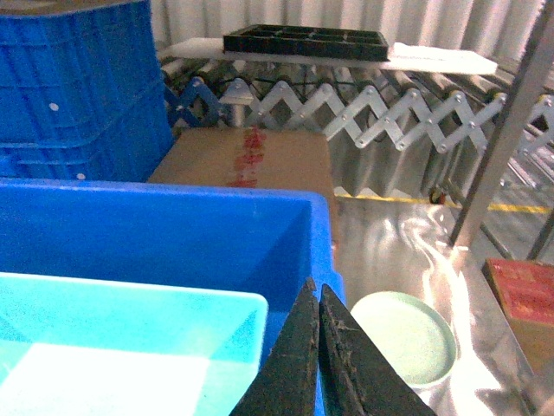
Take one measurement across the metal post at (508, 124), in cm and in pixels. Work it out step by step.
Actual size ≈ 4.5 cm
Endpoints: (499, 121), (522, 130)
Size in pixels = √((522 - 499)² + (130 - 121)²) = 25 px
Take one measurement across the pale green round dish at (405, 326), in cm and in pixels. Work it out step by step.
Actual size ≈ 19.6 cm
Endpoints: (378, 292), (445, 378)
Size in pixels = √((445 - 378)² + (378 - 292)²) = 109 px
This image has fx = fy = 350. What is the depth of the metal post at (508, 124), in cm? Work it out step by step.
Depth = focal length · actual size / size in pixels = 350 · 4.5 / 25 = 63.0 cm
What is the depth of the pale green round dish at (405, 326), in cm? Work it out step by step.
Depth = focal length · actual size / size in pixels = 350 · 19.6 / 109 = 62.9 cm
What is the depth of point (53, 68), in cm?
43.9
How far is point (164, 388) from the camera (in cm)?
36.3
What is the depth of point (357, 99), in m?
0.931
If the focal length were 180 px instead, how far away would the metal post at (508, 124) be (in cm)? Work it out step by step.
Depth = focal length · actual size / size in pixels = 180 · 4.5 / 25 = 32.4 cm
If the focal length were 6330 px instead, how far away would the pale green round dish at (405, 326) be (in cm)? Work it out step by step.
Depth = focal length · actual size / size in pixels = 6330 · 19.6 / 109 = 1138.2 cm
